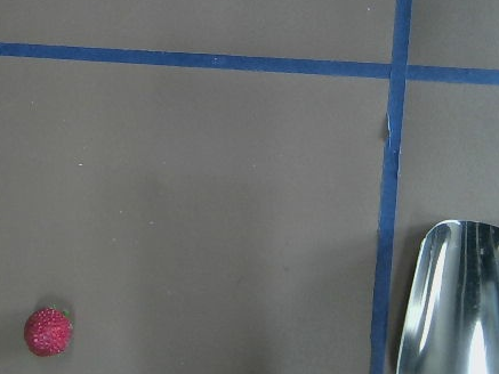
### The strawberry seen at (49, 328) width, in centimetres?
3.1 cm.

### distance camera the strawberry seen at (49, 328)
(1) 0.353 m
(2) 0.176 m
1

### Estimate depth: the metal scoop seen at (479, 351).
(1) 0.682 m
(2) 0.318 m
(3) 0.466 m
2

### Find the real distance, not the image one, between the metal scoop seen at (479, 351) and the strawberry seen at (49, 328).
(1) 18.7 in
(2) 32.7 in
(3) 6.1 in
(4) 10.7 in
4

